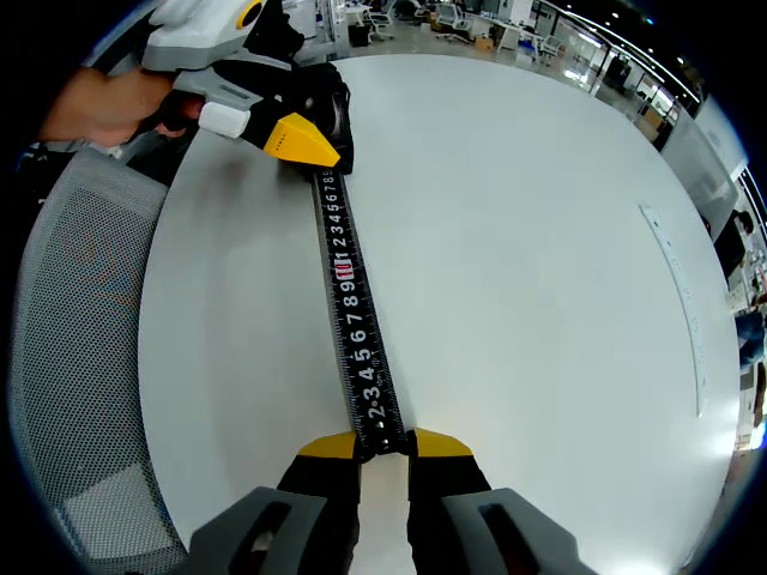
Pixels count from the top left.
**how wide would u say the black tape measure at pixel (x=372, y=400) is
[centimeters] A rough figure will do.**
2

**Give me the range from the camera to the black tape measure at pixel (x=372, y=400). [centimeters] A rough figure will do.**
11

